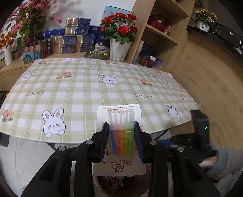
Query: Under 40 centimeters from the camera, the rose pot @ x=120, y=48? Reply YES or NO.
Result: NO
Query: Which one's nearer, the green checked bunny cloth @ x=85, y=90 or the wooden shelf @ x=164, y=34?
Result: The green checked bunny cloth
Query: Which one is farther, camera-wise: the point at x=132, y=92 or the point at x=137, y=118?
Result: The point at x=132, y=92
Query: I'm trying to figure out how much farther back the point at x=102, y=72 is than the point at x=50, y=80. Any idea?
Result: About 15.0 centimeters
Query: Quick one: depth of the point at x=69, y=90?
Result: About 30.8 centimeters
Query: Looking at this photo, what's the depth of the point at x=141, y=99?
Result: About 38.8 centimeters
